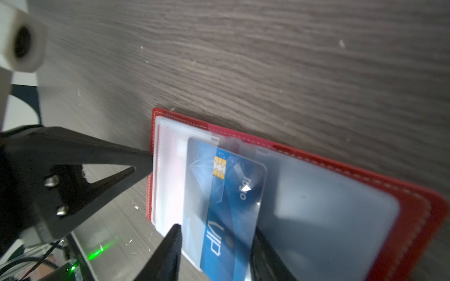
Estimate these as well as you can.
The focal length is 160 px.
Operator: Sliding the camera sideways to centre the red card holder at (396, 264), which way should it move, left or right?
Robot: Right
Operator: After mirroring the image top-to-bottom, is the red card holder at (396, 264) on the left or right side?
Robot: Right
